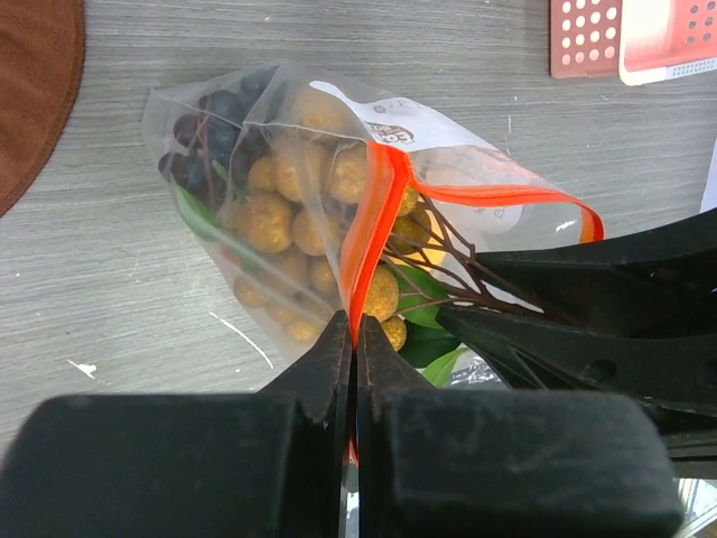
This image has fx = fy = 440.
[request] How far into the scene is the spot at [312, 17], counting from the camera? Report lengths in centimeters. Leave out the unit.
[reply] 33.0
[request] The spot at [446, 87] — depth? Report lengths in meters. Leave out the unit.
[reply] 0.396
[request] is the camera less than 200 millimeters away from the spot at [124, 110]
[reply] Nope
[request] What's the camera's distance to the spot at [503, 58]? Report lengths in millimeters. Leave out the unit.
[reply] 415
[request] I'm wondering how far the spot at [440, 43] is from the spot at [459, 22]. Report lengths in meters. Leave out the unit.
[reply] 0.026
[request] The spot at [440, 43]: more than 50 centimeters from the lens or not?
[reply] Nope
